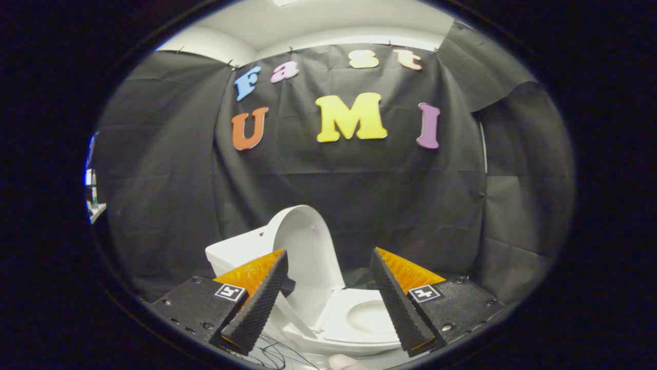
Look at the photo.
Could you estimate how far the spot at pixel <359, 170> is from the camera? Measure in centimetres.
93 centimetres
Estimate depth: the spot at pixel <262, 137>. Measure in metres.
1.02 metres
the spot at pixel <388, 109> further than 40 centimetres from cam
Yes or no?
yes
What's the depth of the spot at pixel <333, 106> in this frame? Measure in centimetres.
90 centimetres
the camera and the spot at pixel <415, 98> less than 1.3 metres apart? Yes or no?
yes
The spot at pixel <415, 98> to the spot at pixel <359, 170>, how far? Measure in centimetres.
66 centimetres
